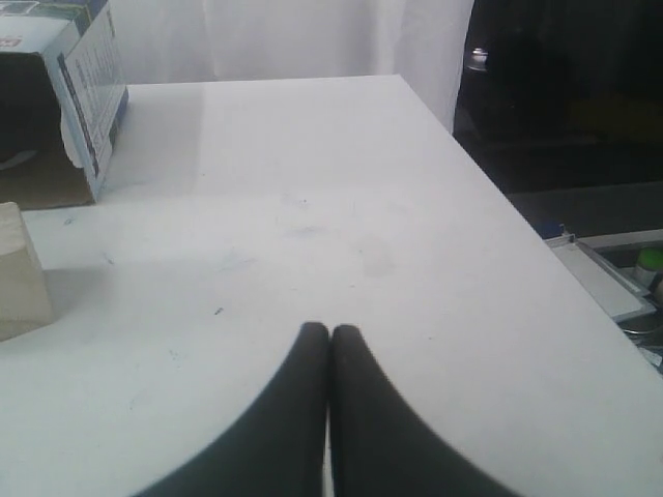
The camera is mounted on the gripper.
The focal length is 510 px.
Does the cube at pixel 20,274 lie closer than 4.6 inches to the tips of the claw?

nope

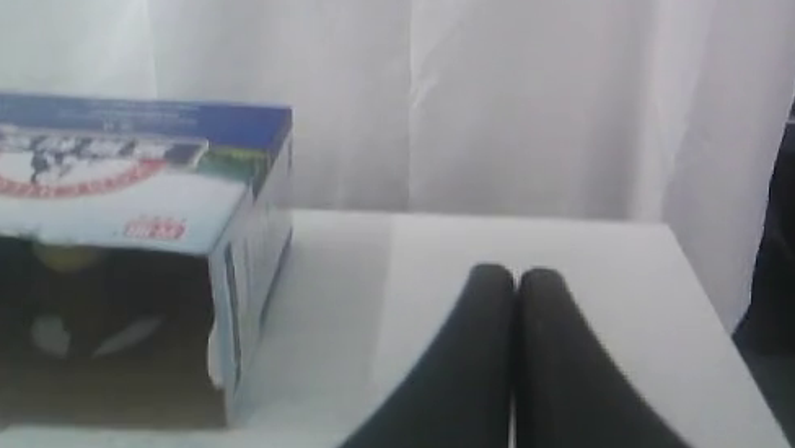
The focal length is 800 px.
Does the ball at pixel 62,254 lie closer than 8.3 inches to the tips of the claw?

nope

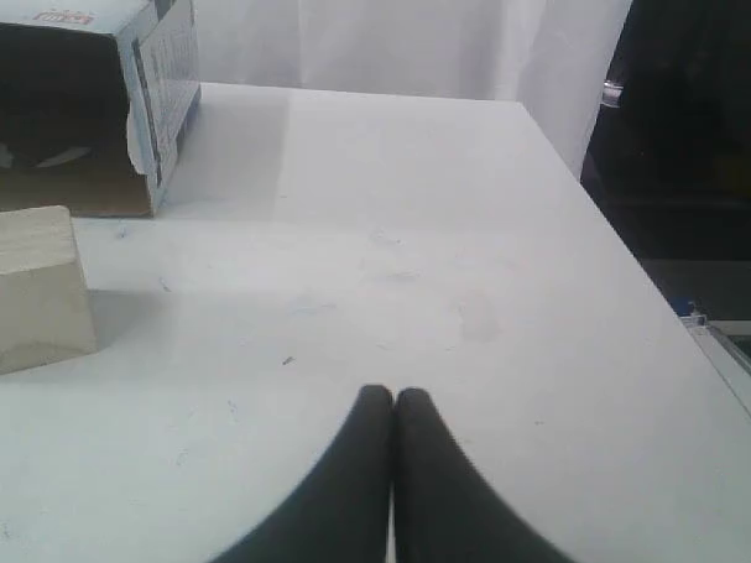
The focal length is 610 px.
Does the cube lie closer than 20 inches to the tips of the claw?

yep

